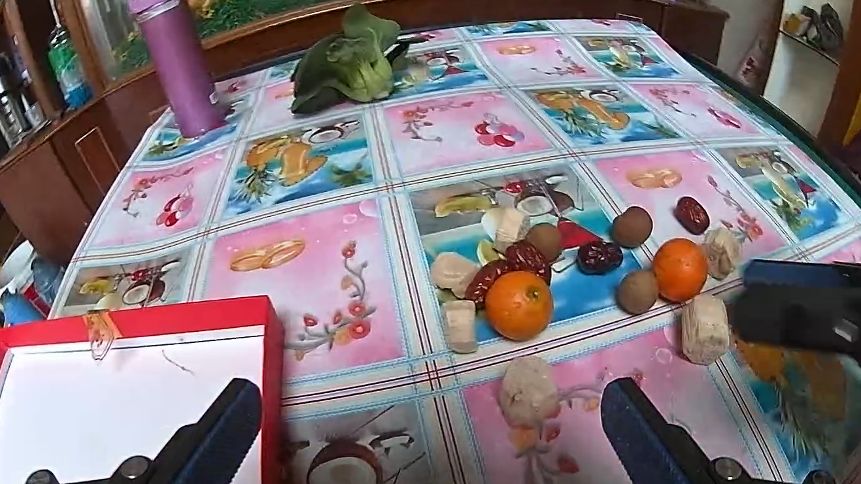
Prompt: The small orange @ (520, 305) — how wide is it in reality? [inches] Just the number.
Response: 1.2

